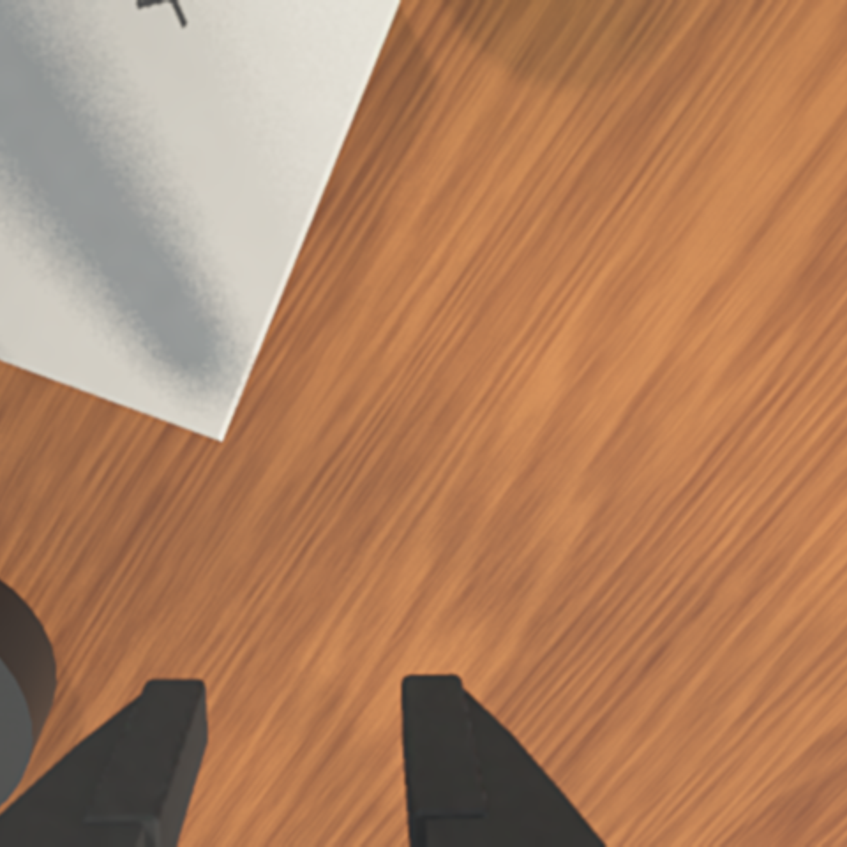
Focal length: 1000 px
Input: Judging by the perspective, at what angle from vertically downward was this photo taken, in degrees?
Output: 23
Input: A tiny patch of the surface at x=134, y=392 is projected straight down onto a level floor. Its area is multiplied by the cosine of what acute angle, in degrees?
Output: 0
